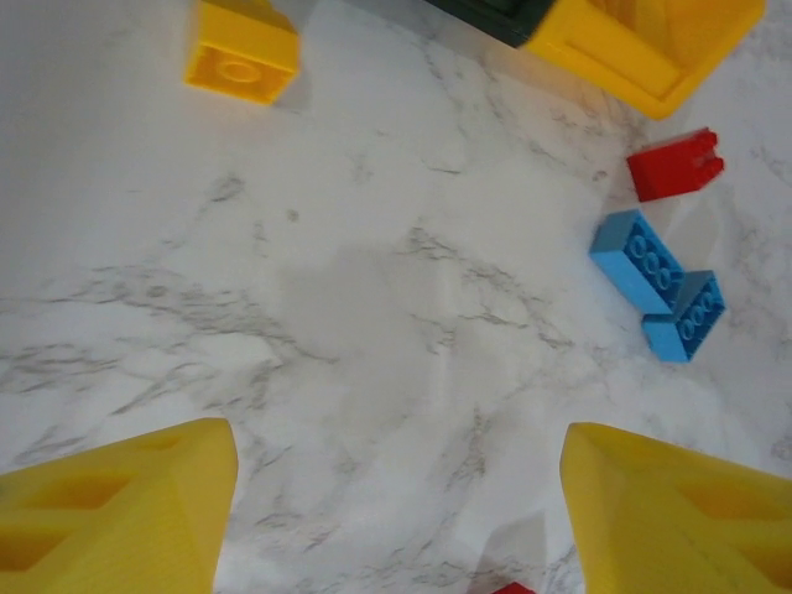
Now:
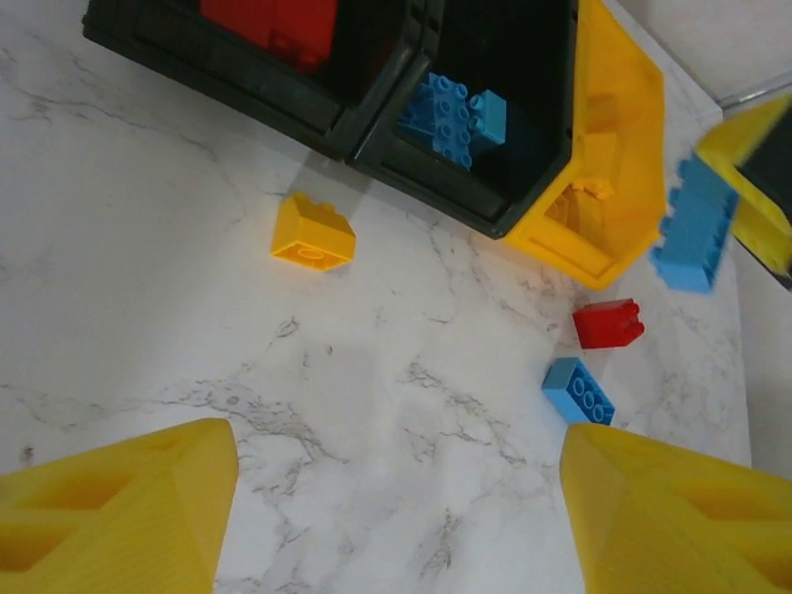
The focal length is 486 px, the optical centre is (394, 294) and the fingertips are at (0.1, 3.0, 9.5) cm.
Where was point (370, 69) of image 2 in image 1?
out of view
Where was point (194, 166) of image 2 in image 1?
out of view
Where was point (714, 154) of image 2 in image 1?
out of view
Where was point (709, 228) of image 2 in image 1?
out of view
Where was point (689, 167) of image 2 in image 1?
out of view
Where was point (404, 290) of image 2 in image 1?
[393, 130]
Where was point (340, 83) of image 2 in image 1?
out of view
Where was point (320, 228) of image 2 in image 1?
[241, 21]
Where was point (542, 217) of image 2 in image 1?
[582, 5]
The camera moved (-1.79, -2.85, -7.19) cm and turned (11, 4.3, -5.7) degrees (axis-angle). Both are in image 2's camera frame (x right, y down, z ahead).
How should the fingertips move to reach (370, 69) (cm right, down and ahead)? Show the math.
In image 1: out of view, so can't triangulate
Depth ≈ 22.7 cm
Right of the camera = (x − centre x) × depth / focal length = (370 − 394) × 22.7 / 486 = -1.1 cm
Down from the camera = (y − centre y) × depth / focal length = (69 − 294) × 22.7 / 486 = -10.5 cm
From the fingertips = (right, down, depth) − fingertips = (-1.1, -10.5, 22.7) − (0.1, 3.0, 9.5) = (-1.2, -13.5, 13.2) cm
Is that point where the fingertips would close? no
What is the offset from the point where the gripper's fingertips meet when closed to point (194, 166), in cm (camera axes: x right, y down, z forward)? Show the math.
In image 1: out of view, so can't triangulate
Depth ≈ 23.1 cm
Right of the camera = (x − centre x) × depth / focal length = (194 − 394) × 23.1 / 486 = -9.5 cm
Down from the camera = (y − centre y) × depth / focal length = (166 − 294) × 23.1 / 486 = -6.1 cm
From the fingertips = (right, down, depth) − fingertips = (-9.5, -6.1, 23.1) − (0.1, 3.0, 9.5) = (-9.6, -9.1, 13.6) cm
Is that point where the fingertips would close? no
